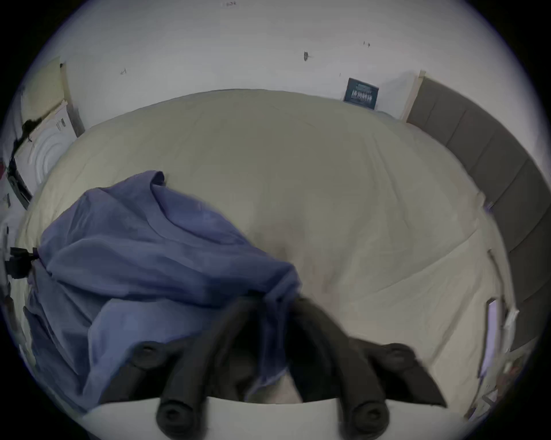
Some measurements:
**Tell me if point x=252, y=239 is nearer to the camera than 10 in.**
Yes.

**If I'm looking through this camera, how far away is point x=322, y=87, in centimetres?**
It's about 58 cm away.

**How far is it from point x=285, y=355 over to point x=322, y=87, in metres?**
Around 0.90 m, point to point.

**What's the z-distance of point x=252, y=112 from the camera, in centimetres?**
I'd estimate 31 cm.

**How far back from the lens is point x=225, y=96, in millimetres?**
411 mm, roughly.

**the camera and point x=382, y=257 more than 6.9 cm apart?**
Yes.

